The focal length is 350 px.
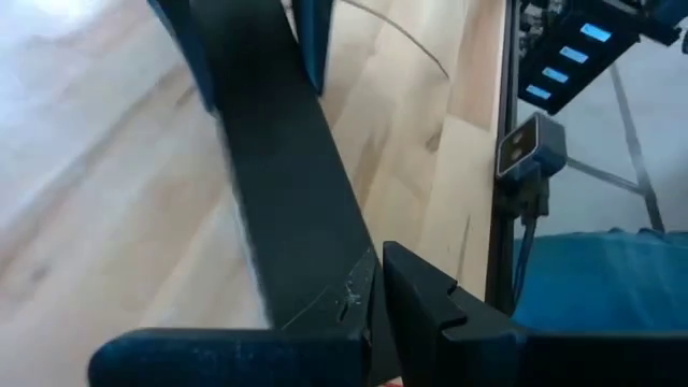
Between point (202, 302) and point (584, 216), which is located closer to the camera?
point (202, 302)

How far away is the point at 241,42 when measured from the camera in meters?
0.18

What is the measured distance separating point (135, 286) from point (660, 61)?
3657mm

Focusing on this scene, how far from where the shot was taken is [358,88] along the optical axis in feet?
1.02

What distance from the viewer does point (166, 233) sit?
0.665 feet

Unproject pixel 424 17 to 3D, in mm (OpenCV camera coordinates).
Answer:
(89, -206, 400)

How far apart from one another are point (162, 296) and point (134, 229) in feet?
0.14

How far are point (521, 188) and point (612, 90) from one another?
2604 mm

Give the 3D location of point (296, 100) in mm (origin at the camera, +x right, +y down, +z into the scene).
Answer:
(-25, -47, 170)

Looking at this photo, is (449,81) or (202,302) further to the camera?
(449,81)

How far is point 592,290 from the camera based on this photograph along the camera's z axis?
45.4 centimetres

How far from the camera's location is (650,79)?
2.44 m

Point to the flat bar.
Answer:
[311, 258]

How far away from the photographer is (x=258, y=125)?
15.9 cm

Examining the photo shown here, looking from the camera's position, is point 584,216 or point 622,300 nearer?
point 622,300

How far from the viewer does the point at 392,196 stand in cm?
26.0

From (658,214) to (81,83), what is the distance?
2.29 meters

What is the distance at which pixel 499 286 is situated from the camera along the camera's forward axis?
0.803 feet
